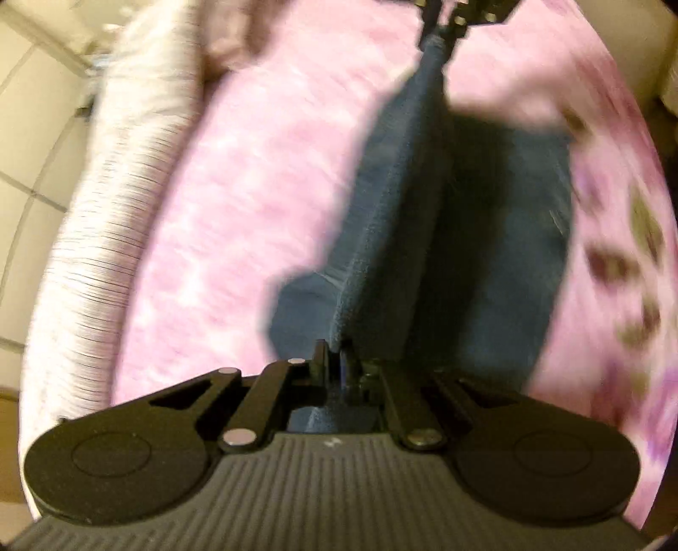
- Tell me how far into the scene the point at <501, 190> sits, measured from the camera.
- 26.3 centimetres, roughly.
- Tell me how far into the scene the point at <561, 237> sits, measured from the camera.
- 22.6 centimetres, roughly.
- Tell me how far into the scene the point at <592, 356> sits, measured from the camera.
- 18.5 centimetres, roughly.
- Tell me how far into the scene the point at <522, 151> sits, measured from the camera.
- 26.6 centimetres, roughly.
- Tell me how far into the scene the point at <259, 455> sits, measured from the camera.
- 5.7 centimetres, roughly.
- Tell me how far into the scene the point at <507, 360> sits, measured from the camera.
- 22.1 centimetres, roughly.
- What's the distance to the point at <243, 26> from the camera position?
- Maybe 50.2 centimetres.
